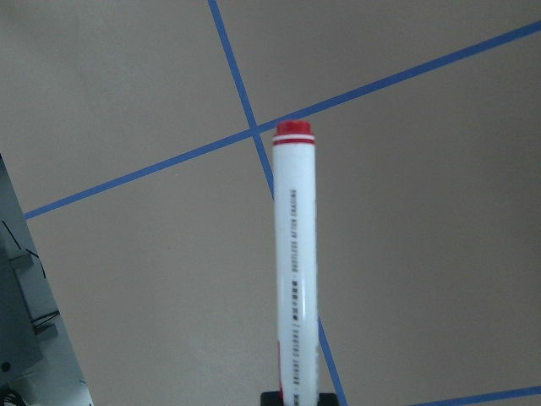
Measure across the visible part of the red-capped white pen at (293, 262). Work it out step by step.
Physical size ≈ 1.3 cm
Edge pixels: (276, 263), (316, 262)
Apparent size = sqrt((316 - 276)^2 + (263 - 262)^2) = 40 px
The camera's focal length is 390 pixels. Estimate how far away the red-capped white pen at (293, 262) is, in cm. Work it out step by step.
Depth = focal length * physical size / apparent size = 390 * 1.3 / 40 = 12.7 cm
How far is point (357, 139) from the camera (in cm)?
47.1
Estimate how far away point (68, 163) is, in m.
0.577
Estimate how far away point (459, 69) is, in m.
0.433
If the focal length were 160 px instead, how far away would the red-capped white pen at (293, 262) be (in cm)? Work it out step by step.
Depth = focal length * physical size / apparent size = 160 * 1.3 / 40 = 5.2 cm
